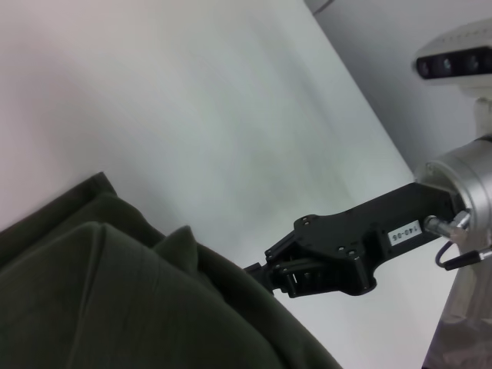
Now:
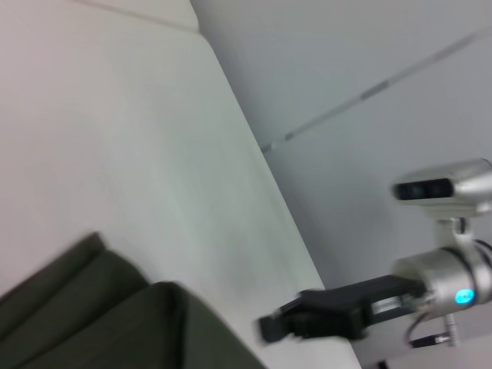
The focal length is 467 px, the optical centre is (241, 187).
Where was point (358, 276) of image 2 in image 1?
[445, 141]
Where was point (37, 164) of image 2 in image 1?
[21, 79]
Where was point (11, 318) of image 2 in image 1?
[15, 247]
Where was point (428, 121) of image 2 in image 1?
out of view
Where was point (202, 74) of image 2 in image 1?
out of view
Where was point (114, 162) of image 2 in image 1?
[118, 60]
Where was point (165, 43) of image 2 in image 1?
out of view
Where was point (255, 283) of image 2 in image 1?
[311, 168]
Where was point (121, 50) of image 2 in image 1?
out of view
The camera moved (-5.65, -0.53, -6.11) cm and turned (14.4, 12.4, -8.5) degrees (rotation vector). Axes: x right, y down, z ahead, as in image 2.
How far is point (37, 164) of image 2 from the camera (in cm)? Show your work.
In image 1: (21, 79)
Lens distortion: small
Without the rotation = (21, 79) rotated by (-14.4, -12.4, 8.5) degrees = (-95, 150)
Parallax in x = -95 - 37 = -132 px
Pixels from centre = -95 - 241 = -336 px
Depth = (focal length * move right - pixels from centre * move ahead) / parallax = (467 * (-5.65) - (-336) * (-6.11)) / (-132) = (-2638.55 - 2052.96) / (-132) = -4691.51 / (-132) = 35.5 cm
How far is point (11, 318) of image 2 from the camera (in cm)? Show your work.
In image 1: (15, 247)
Lens distortion: small
Without the rotation = (15, 247) rotated by (-14.4, -12.4, 8.5) degrees = (-166, 341)
Parallax in x = -166 - 11 = -177 px
Pixels from centre = -166 - 241 = -407 px
Depth = (focal length * move right - pixels from centre * move ahead) / parallax = (467 * (-5.65) - (-407) * (-6.11)) / (-177) = (-2638.55 - 2486.77) / (-177) = -5125.32 / (-177) = 29.0 cm
